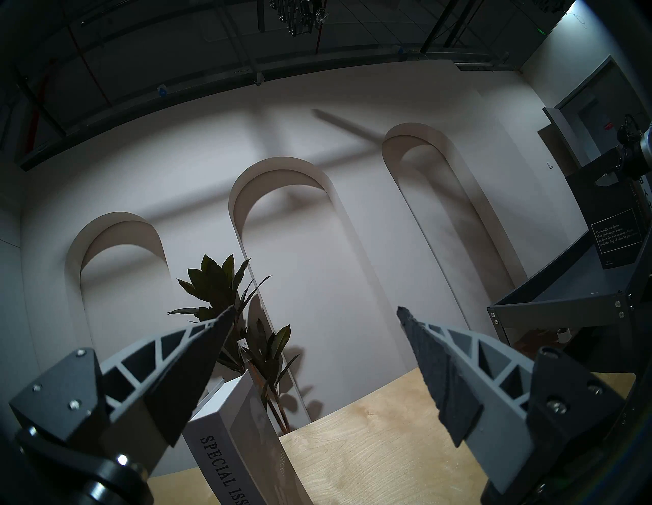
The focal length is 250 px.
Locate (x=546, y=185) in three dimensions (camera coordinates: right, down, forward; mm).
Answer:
(2709, -772, 2504)

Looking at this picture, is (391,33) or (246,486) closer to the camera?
(246,486)

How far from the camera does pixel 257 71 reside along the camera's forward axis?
195.0 cm

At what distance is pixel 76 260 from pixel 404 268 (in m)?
2.442

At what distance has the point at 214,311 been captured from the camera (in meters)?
1.267

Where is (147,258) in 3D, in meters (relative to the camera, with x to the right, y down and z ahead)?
(-1.267, 0.055, 1.716)

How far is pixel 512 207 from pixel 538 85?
281.1 centimetres

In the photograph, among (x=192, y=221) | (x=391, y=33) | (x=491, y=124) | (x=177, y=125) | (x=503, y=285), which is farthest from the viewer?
(x=391, y=33)

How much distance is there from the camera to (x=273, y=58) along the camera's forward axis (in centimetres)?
351.7

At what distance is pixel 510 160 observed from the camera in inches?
87.18

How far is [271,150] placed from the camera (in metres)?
1.877

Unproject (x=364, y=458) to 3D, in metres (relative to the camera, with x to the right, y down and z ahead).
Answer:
(0.088, 0.407, 0.431)

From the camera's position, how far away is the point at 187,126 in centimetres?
183.9

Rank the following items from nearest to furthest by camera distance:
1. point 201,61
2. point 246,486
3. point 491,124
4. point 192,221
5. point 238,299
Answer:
point 246,486, point 238,299, point 192,221, point 491,124, point 201,61

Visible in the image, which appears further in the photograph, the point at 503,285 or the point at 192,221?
the point at 503,285

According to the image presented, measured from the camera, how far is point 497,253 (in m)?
2.132

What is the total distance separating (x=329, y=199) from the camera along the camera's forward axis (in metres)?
2.043

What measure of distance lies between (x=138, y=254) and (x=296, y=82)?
1.955 metres

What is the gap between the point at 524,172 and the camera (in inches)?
86.64

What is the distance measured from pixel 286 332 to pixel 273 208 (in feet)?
3.218

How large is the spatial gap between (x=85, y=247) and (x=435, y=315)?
2.670 meters

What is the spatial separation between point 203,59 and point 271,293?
3.620 m

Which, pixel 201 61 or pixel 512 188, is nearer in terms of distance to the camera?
pixel 512 188
